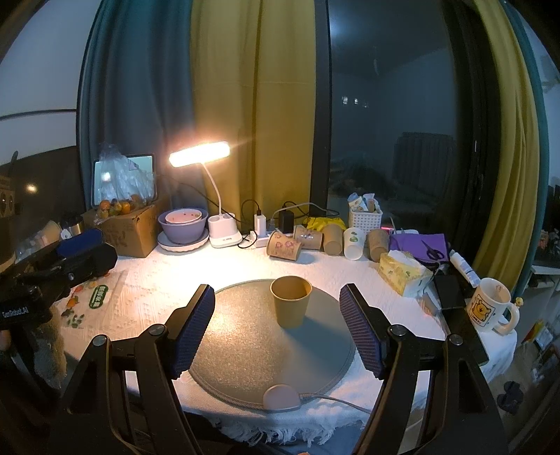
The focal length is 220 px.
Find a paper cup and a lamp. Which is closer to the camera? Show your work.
Paper cup: at (291, 305), depth ≈ 32.7 cm
Lamp: at (199, 154), depth ≈ 47.8 cm
Comparison: 32.7 < 47.8
Closer: paper cup
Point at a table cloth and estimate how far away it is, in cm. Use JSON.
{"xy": [147, 290], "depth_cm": 42.5}
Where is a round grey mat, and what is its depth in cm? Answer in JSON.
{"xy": [244, 353], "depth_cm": 30.5}
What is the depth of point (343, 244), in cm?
60.3
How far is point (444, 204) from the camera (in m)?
0.907
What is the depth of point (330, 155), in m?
0.700
